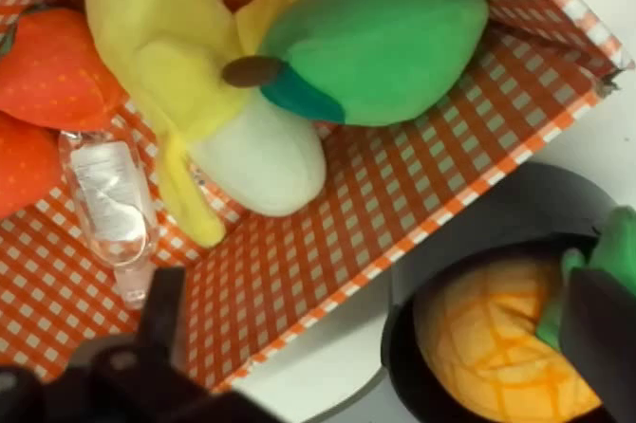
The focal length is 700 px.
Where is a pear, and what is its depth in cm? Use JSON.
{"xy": [383, 37], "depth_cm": 23.2}
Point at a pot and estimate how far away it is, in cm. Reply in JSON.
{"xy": [515, 208], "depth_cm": 27.6}
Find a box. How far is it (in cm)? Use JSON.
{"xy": [375, 193], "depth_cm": 26.7}
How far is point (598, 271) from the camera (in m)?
0.150
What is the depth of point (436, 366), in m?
0.286
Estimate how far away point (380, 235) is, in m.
0.250
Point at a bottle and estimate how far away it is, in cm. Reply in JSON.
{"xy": [114, 197], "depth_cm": 33.6}
